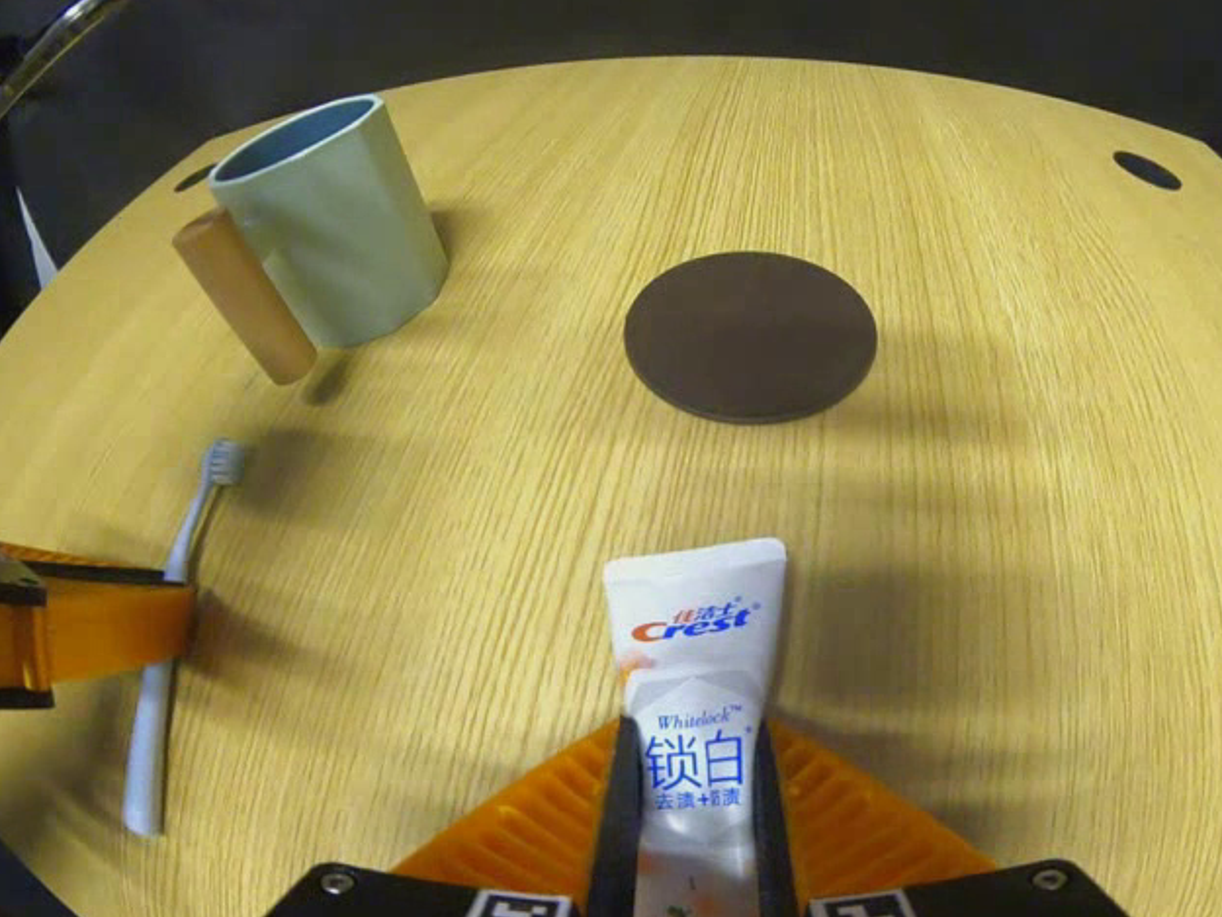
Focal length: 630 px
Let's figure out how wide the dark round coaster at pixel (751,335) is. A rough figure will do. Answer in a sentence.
I'd say 0.08 m.
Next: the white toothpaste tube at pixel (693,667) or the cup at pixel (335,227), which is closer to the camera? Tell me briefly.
Should be the white toothpaste tube.
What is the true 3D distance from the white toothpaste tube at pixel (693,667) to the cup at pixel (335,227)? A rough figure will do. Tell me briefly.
About 0.20 m, straight-line.
